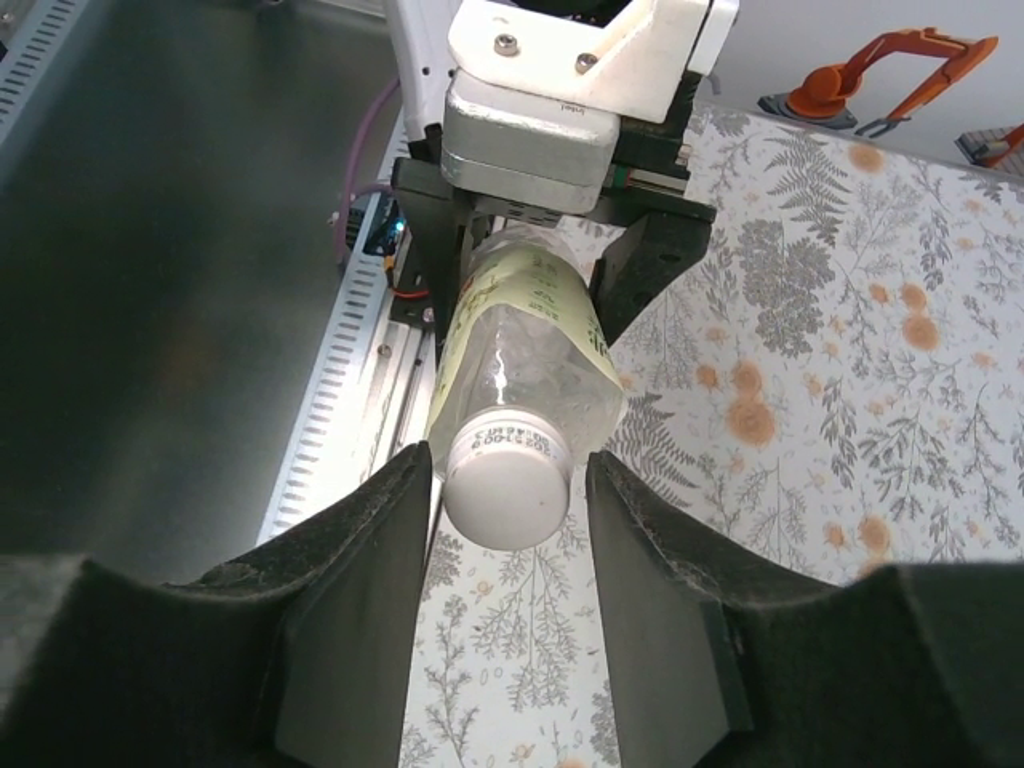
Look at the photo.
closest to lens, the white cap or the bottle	white cap
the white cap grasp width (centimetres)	2.8
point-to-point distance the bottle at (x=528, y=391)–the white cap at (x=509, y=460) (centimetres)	3.1
